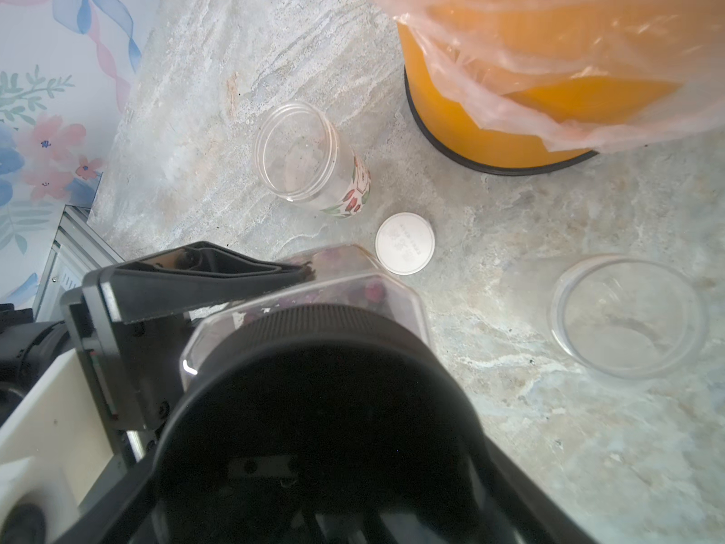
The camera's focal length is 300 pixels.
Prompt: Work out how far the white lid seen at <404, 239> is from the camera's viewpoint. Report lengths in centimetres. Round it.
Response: Roughly 33 centimeters

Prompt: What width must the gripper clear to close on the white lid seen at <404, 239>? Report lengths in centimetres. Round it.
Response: Roughly 6 centimeters

